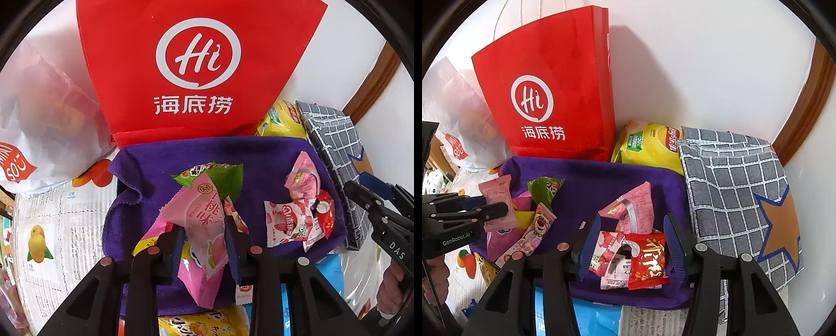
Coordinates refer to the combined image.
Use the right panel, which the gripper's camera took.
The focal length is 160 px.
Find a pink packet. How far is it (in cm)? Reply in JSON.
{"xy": [634, 209], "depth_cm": 19.2}
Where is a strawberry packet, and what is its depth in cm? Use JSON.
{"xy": [605, 255], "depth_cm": 17.2}
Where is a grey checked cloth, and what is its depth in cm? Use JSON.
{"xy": [737, 191], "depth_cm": 24.2}
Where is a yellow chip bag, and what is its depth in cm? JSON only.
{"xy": [650, 147], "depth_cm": 28.1}
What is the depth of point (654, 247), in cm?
17.3
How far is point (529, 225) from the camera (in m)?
0.189
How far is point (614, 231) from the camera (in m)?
0.222
